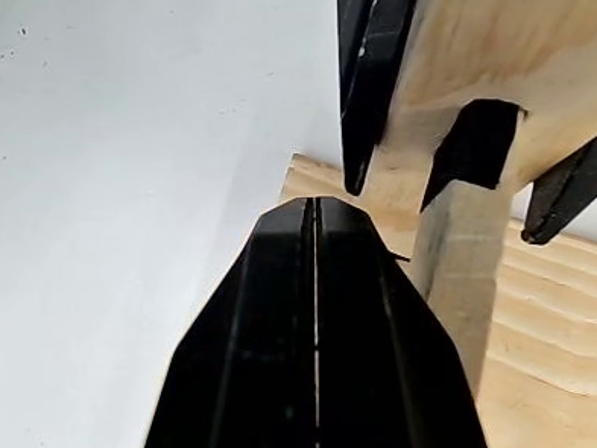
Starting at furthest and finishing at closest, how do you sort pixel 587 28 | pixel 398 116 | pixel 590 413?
pixel 590 413
pixel 398 116
pixel 587 28

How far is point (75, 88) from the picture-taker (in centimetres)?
22.9

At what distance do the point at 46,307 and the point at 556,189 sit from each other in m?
0.215

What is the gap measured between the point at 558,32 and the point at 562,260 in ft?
0.511

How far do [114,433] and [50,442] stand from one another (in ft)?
0.092

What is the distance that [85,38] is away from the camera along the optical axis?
0.758ft

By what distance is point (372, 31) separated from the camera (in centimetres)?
9.4

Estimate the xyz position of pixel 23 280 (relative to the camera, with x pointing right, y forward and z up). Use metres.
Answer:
(-0.128, 0.221, -0.026)

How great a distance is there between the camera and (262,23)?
0.767ft

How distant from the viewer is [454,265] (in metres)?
0.081

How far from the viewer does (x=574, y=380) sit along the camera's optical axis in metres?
0.195

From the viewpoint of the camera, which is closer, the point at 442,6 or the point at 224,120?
the point at 442,6

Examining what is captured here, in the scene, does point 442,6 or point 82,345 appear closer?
point 442,6

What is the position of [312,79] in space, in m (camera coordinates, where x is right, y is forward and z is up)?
(0.007, 0.232, 0.074)

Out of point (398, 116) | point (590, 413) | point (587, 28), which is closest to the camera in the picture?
point (587, 28)

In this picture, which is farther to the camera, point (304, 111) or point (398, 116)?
point (304, 111)

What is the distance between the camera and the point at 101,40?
23.1cm

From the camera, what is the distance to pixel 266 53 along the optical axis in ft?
0.762

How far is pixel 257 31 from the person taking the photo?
9.18 inches

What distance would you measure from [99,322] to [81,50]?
5.29 inches

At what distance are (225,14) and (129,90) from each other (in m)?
0.063

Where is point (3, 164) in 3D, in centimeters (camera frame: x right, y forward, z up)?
(-14.2, 22.5, 2.9)
